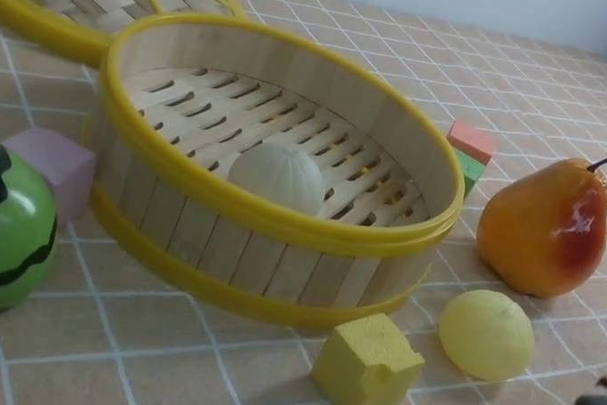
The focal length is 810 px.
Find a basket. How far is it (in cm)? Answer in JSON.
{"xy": [216, 83], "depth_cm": 54.6}
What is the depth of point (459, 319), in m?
0.448
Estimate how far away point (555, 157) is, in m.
0.768
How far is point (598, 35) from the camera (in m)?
1.125
